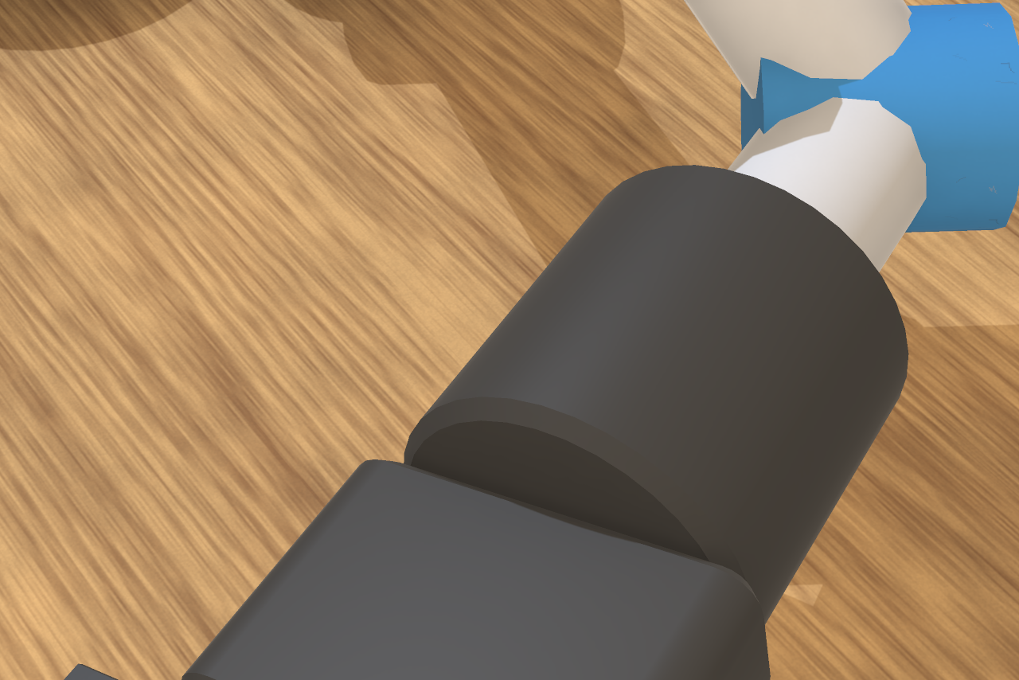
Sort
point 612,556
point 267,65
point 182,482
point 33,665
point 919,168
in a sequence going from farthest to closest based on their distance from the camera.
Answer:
point 267,65 → point 182,482 → point 33,665 → point 919,168 → point 612,556

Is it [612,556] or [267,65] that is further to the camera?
[267,65]

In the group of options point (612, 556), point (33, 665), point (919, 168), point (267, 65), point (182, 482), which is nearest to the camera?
point (612, 556)

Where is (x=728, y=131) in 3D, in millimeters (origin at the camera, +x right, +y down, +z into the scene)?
(64, -60, 525)

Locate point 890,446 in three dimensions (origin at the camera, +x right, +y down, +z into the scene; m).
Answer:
(0.096, 0.027, 0.454)

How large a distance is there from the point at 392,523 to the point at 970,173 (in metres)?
0.16

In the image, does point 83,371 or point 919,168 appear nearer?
point 919,168

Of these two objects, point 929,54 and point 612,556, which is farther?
point 929,54

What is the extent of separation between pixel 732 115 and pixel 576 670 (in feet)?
0.88

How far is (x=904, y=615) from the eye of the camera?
42.5 centimetres

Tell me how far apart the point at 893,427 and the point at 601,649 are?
7.15 inches

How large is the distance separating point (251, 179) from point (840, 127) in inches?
7.64

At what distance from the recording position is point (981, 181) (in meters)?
0.41

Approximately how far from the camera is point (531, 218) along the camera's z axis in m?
0.51

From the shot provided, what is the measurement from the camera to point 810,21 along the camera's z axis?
396 mm

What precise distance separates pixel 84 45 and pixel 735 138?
0.20 metres

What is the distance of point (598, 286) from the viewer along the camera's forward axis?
338 millimetres

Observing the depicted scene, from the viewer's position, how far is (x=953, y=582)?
16.91 inches

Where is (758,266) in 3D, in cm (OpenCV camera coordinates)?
(4.7, -1.4, 34.0)

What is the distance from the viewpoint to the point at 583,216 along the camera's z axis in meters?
0.51

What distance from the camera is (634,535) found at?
32.0cm

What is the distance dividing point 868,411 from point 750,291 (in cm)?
3.7

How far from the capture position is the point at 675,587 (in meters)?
0.31
